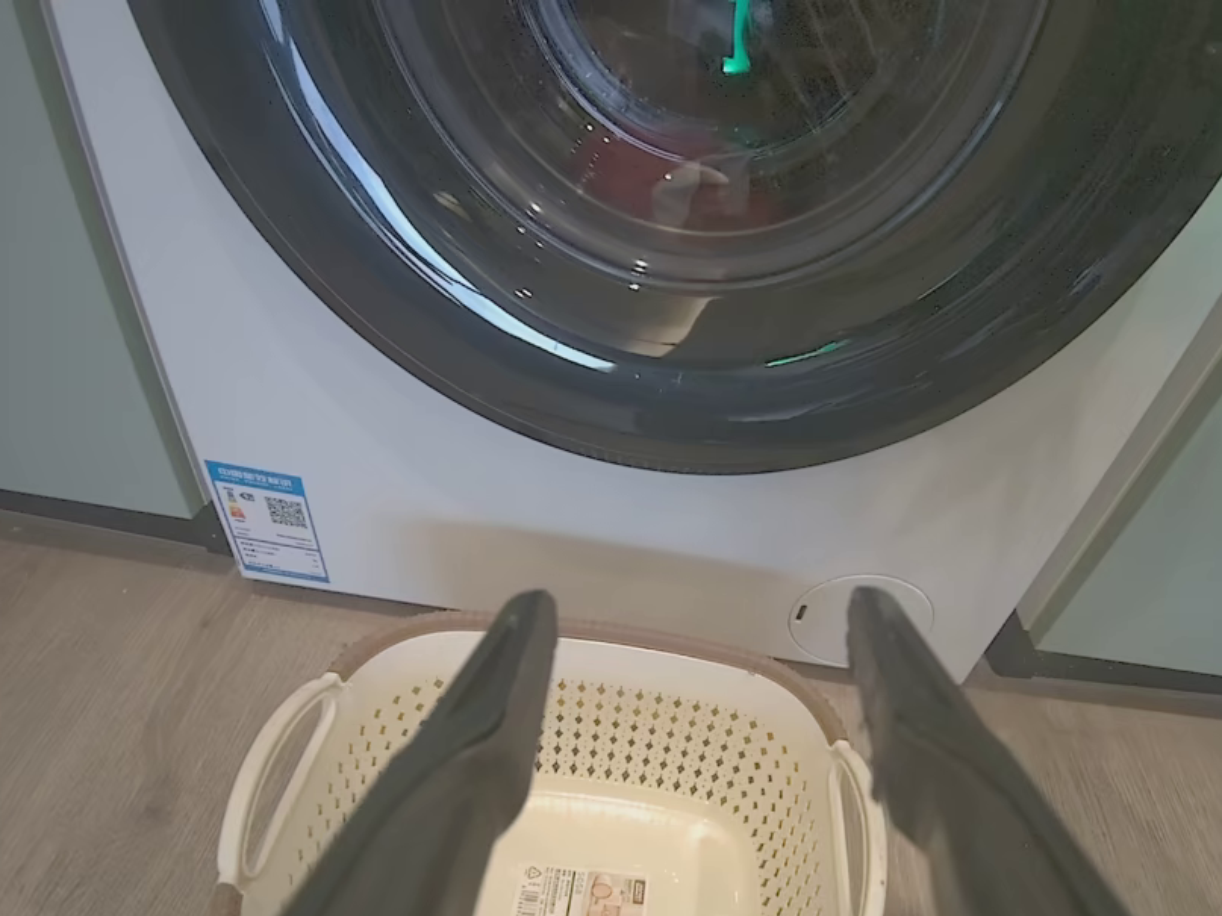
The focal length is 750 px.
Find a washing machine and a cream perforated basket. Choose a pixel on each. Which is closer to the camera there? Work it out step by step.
Washing machine: pixel (630, 277), depth ≈ 41.2 cm
Cream perforated basket: pixel (698, 797), depth ≈ 52.5 cm
Compare the depths: 41.2 < 52.5
Closer to the camera: washing machine
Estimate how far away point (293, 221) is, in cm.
36.6
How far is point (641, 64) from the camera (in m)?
0.358
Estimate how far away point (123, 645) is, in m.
0.575
